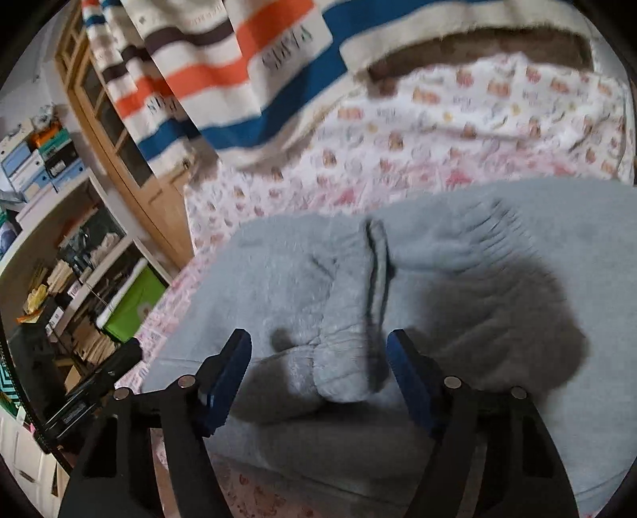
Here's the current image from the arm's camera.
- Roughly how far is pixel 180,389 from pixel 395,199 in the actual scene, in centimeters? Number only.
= 31.6
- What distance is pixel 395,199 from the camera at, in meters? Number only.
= 0.309
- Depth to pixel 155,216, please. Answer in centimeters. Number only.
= 112.6
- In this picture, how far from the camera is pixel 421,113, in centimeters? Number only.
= 30.9
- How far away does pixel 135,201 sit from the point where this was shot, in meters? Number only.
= 1.066
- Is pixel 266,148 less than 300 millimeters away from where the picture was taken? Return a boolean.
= false
